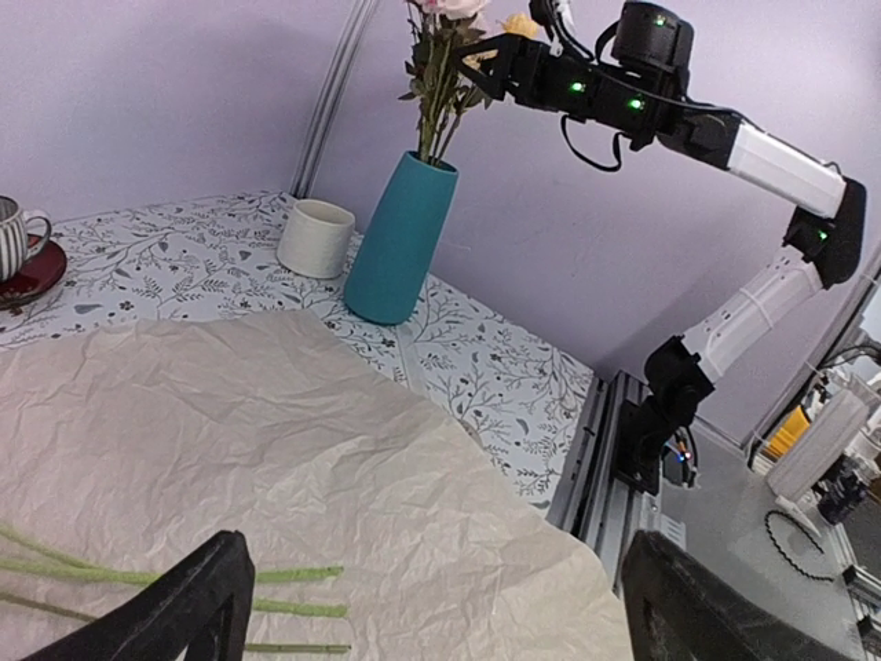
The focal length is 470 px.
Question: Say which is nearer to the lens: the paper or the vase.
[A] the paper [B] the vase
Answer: A

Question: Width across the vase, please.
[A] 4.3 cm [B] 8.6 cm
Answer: B

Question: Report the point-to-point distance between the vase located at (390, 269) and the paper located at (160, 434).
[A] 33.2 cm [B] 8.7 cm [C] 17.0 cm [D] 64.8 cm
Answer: A

